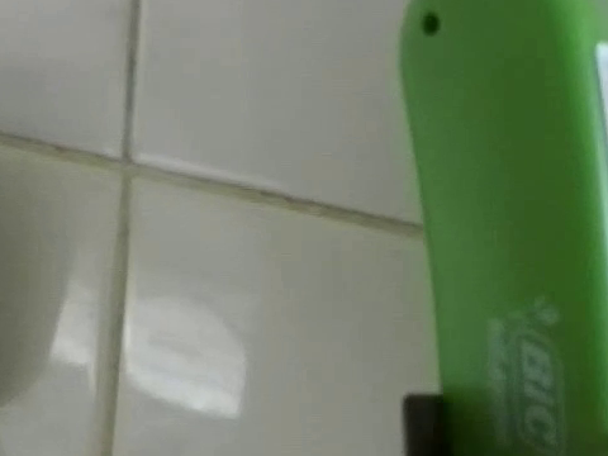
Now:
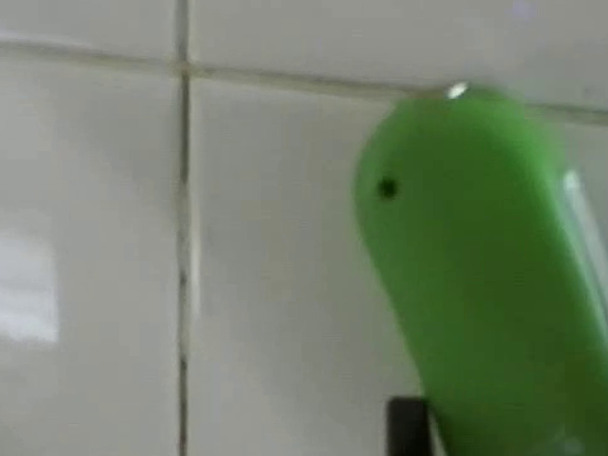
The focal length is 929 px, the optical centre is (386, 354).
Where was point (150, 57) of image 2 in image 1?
hidden
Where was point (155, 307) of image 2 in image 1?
out of view
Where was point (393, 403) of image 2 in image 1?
on the gripper
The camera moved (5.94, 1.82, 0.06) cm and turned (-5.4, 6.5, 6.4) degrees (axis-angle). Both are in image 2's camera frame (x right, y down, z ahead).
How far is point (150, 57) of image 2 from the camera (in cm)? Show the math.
In image 1: hidden, so can't triangulate
Estimated depth ≈ 17.3 cm
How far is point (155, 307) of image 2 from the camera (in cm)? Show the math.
In image 1: out of view, so can't triangulate
Estimated depth ≈ 19.2 cm
